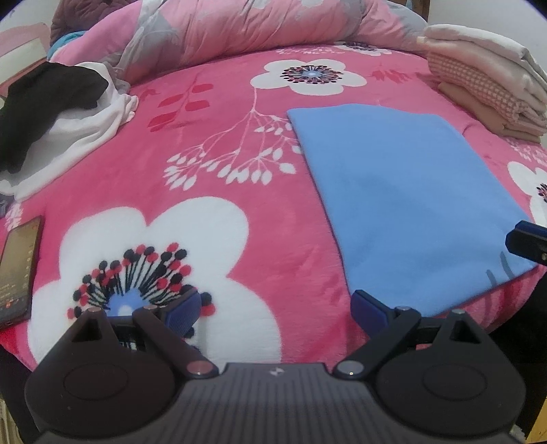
[INFO] nearer to lens (the spot at x=390, y=294 / the spot at x=268, y=188): spot at x=390, y=294
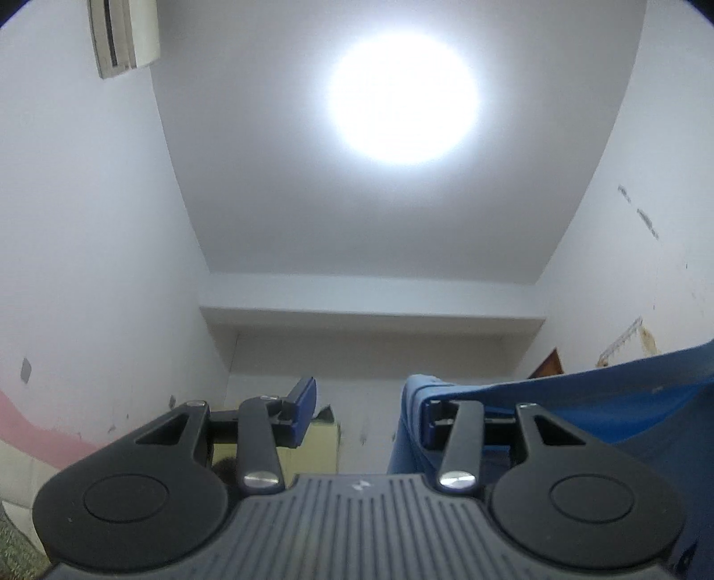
[INFO] nearer to lens (the spot at x=330, y=150 / the spot at x=388, y=236): spot at x=330, y=150
